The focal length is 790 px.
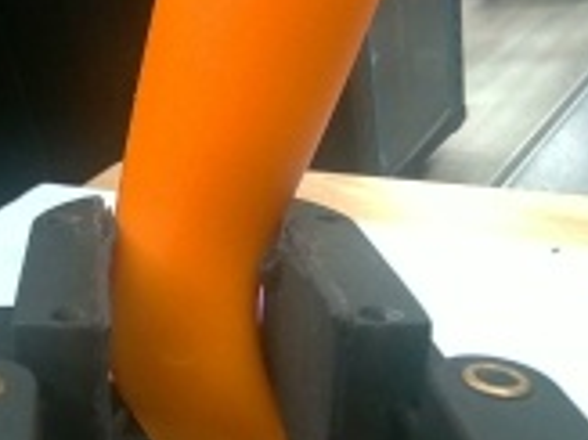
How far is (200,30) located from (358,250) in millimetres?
31

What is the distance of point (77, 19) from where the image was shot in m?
1.425

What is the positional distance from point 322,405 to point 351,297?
0.46 inches

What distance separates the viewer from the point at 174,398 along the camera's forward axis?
9.3cm

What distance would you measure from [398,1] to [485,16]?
1.645 metres

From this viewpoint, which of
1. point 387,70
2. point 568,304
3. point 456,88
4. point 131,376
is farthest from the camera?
point 456,88

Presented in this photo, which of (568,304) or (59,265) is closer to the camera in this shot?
(59,265)

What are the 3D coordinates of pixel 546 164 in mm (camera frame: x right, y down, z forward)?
(595, -131, 2086)

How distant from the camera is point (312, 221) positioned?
0.326ft

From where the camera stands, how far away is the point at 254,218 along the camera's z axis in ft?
0.293

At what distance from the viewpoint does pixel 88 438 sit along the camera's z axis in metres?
0.073

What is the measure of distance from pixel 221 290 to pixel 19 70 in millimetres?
1511

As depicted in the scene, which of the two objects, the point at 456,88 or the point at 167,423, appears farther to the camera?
the point at 456,88

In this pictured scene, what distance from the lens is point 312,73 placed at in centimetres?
8.5

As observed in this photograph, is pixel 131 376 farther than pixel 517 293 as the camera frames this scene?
No

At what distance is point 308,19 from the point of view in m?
0.083

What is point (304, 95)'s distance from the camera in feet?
0.283

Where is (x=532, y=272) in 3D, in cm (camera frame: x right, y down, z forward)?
(11.9, 2.8, 43.5)

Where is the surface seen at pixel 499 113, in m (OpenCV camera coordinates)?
(0.562, -0.296, 2.412)

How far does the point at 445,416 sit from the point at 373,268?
2.1 cm

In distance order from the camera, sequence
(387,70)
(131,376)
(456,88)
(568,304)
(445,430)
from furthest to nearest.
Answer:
(456,88) → (387,70) → (568,304) → (131,376) → (445,430)

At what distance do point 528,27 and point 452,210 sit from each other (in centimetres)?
278.7

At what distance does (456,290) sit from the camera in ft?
1.403
